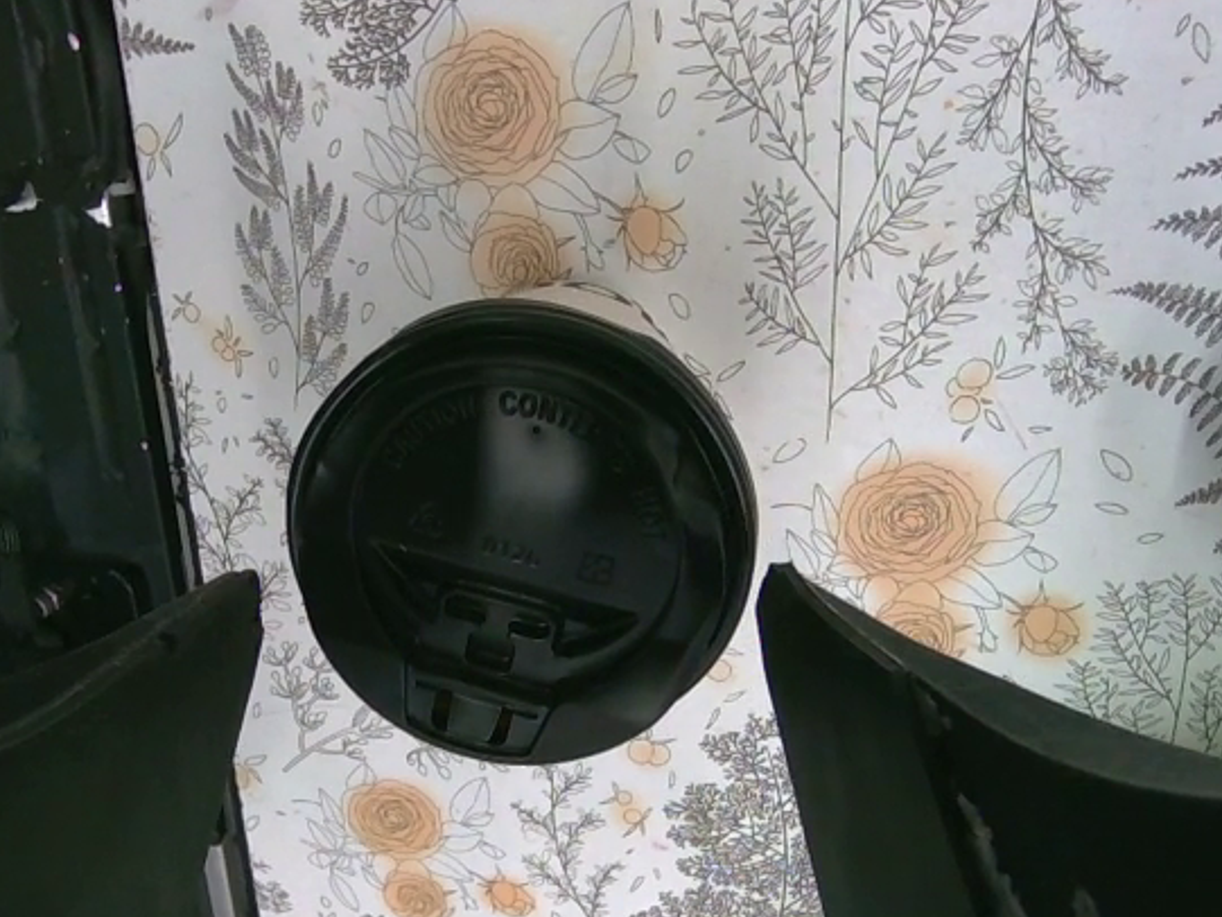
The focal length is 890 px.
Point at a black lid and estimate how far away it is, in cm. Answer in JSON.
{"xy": [522, 502], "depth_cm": 15.1}
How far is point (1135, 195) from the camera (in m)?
0.225
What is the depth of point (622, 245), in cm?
25.0
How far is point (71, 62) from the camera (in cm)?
25.8
